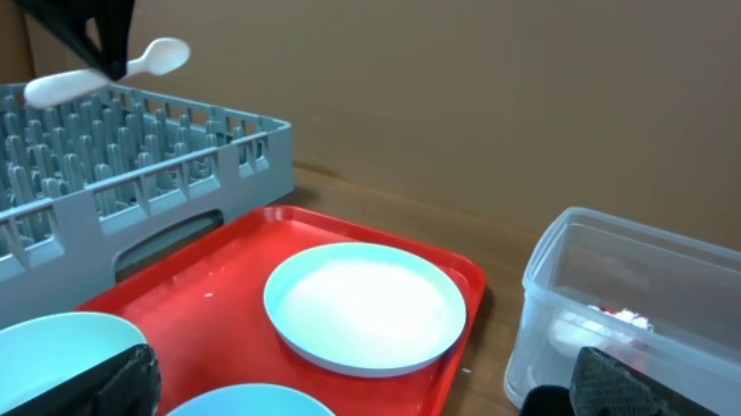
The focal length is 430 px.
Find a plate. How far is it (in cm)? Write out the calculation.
Pixel: (365, 308)
Endpoints: (264, 295), (465, 324)
Span in the image = √((465 - 264)² + (324 - 295)²) = 203 px
Real span ≈ 18.2 cm
Depth = focal length · real span / span in the image = 430 · 18.2 / 203 = 38.6 cm
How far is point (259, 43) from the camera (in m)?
0.706
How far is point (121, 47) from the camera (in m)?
0.338
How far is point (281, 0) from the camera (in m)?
0.659
